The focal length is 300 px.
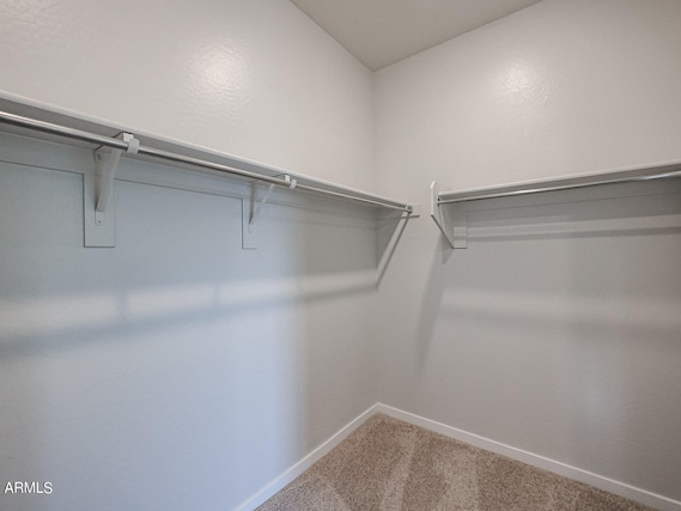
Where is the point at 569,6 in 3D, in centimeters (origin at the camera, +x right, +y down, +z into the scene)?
(118, -128, 152)

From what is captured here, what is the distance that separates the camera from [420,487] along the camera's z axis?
1.52m

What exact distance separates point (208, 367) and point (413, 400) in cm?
144

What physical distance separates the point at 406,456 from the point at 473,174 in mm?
1724

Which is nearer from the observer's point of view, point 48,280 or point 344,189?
point 48,280

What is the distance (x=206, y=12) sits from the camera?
1.26 meters

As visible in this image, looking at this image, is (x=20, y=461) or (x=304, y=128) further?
(x=304, y=128)

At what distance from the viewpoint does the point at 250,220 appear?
1414mm

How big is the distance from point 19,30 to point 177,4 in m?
0.53

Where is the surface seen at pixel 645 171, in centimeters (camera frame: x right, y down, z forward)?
(126, -35, 121)

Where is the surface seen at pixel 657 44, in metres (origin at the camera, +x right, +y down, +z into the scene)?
(1.43, -0.95, 1.32)

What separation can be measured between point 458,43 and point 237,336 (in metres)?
2.13

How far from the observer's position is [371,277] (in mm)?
2206

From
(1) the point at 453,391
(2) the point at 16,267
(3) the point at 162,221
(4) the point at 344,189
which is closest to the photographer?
(2) the point at 16,267

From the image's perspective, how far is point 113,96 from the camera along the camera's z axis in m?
1.02

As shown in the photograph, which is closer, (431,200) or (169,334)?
(169,334)

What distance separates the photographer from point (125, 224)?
41.3 inches

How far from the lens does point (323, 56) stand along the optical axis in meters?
1.83

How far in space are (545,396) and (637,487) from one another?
49 cm

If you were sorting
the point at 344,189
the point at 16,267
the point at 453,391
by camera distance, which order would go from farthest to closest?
1. the point at 453,391
2. the point at 344,189
3. the point at 16,267

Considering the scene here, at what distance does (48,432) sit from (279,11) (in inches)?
77.2

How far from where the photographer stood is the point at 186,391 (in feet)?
3.94

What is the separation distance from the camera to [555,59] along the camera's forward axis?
5.10 ft
